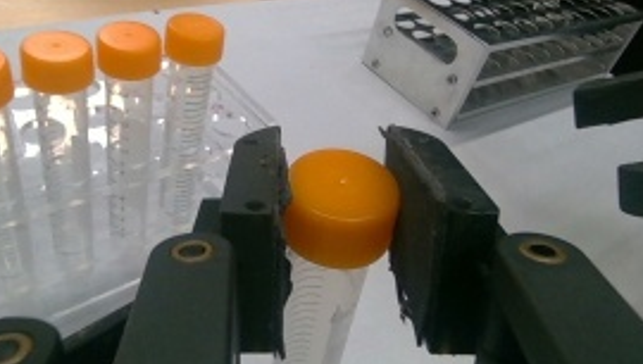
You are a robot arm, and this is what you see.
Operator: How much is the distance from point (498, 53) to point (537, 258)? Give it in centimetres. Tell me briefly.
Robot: Roughly 32.8 centimeters.
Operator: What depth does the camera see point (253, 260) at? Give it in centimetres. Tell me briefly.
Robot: 7.9 centimeters from the camera.
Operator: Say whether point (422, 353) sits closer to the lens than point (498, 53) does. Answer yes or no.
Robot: Yes.
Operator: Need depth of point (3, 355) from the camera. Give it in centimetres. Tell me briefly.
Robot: Approximately 5.6 centimeters.
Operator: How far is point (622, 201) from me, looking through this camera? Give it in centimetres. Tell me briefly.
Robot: Point (622, 201) sits about 21.5 centimeters away.
